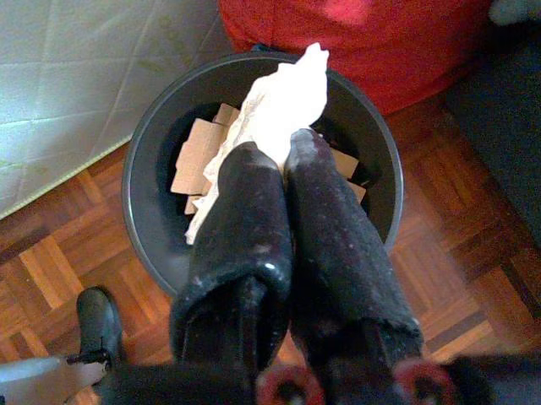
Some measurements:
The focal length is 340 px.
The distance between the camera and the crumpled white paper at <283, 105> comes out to 4 inches.
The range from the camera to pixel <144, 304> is 24 inches.
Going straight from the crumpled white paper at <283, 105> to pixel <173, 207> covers 14 inches.
